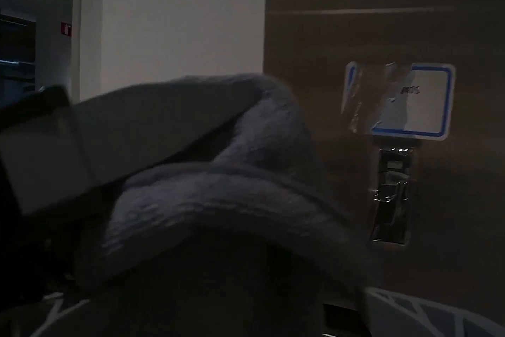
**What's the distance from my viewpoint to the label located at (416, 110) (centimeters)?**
Looks like 25.9 cm.

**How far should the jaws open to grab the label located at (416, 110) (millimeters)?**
Looks like 51 mm.

